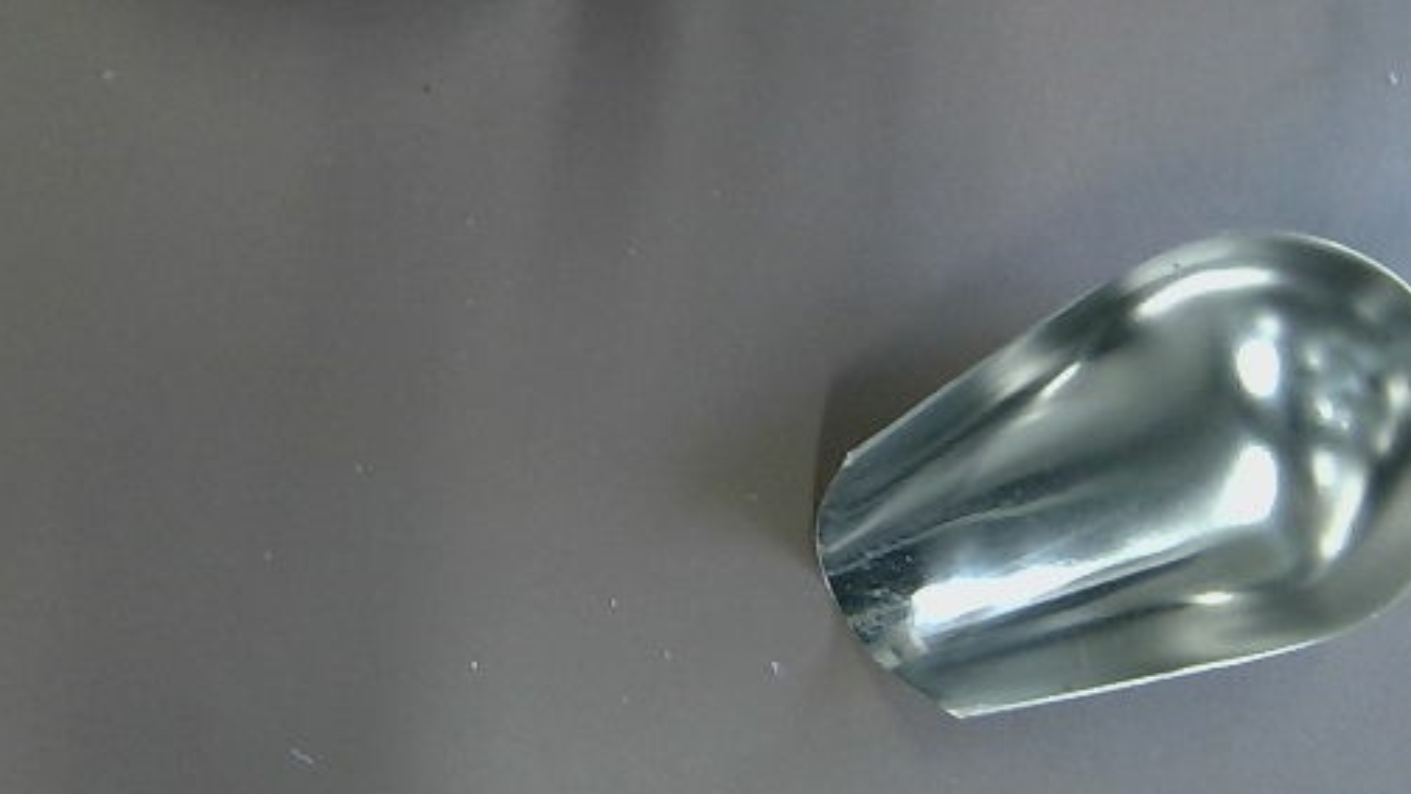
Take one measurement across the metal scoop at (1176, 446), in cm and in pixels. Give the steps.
Physical span ≈ 9.8 cm
Edges: (1133, 273), (1230, 662)
Span in pixels = √((1230 - 1133)² + (662 - 273)²) = 401 px
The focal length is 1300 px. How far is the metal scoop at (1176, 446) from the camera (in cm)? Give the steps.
Distance from the camera = focal length · physical span / span in pixels = 1300 · 9.8 / 401 = 31.8 cm
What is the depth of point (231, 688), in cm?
31.6
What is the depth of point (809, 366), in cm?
33.0
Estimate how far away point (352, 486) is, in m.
0.321
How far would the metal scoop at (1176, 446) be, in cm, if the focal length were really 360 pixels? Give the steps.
Distance from the camera = focal length · physical span / span in pixels = 360 · 9.8 / 401 = 8.8 cm
